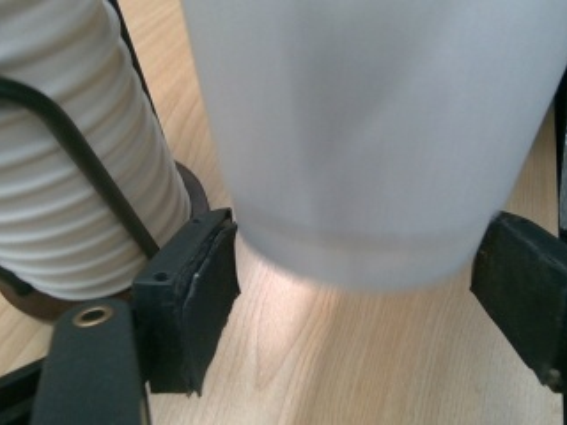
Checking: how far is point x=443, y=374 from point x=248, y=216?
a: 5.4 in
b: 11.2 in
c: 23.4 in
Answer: a
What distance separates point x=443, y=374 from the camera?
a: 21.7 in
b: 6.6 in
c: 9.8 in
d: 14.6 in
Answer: b
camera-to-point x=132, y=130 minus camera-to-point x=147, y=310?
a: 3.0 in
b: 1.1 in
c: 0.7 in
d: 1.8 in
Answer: a
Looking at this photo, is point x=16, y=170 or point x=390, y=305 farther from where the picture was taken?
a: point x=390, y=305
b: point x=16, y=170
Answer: a
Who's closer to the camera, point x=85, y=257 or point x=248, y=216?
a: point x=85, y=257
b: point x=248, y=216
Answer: b
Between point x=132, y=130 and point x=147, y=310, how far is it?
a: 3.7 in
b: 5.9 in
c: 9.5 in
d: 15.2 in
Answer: a
